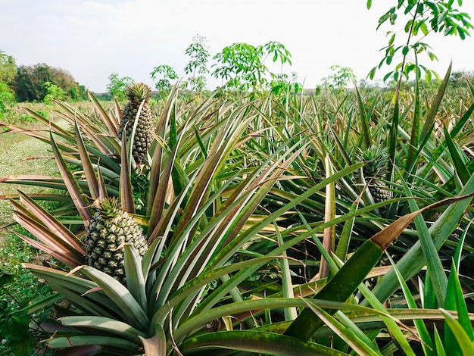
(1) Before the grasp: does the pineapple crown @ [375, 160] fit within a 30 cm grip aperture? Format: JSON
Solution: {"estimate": true}
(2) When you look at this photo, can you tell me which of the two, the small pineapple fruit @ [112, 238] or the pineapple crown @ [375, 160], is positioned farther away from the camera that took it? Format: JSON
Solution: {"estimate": "pineapple crown"}
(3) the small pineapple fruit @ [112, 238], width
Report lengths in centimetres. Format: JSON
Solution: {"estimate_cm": 15}
